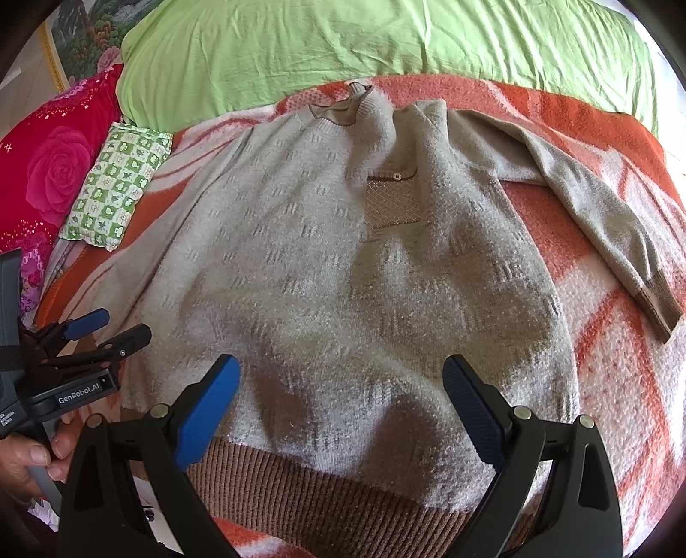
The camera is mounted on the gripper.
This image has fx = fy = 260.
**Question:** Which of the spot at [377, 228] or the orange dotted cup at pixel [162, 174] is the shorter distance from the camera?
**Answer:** I'd need a view that shows the orange dotted cup, and this one doesn't.

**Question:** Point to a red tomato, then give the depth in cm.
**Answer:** I can't spot any red tomato.

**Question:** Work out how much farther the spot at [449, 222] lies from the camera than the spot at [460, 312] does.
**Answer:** 4.0 cm.

